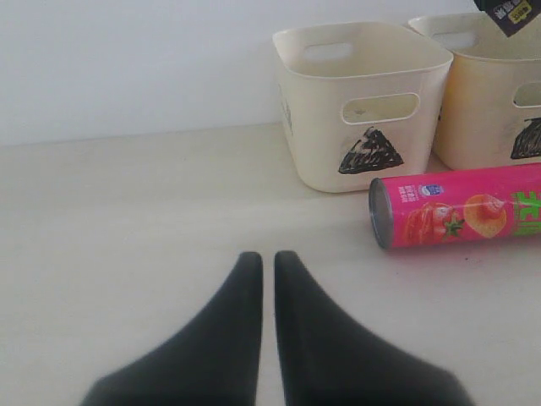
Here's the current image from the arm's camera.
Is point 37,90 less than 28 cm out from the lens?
No.

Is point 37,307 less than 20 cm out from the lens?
No.

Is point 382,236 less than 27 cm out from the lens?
No.

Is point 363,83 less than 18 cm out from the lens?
No.

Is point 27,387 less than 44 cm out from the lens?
Yes.

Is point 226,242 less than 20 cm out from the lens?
No.

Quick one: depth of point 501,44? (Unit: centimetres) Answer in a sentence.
From the viewpoint of this photo, point 501,44 is 62.4 cm away.

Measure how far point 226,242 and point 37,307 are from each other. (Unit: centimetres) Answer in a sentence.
The actual distance between point 226,242 and point 37,307 is close to 17.9 cm.

